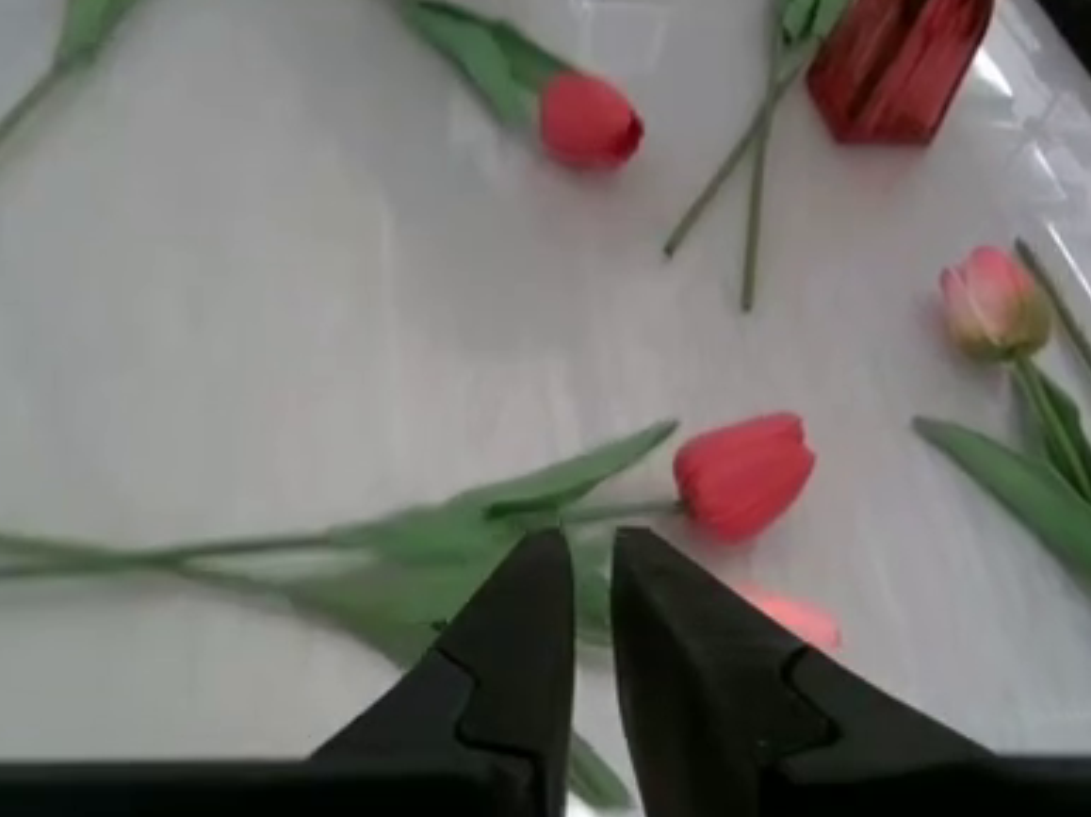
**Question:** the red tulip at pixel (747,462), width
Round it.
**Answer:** 4 cm.

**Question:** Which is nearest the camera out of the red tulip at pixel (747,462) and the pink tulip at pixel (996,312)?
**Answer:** The red tulip.

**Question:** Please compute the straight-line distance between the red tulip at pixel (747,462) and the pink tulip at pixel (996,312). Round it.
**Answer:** 14 cm.

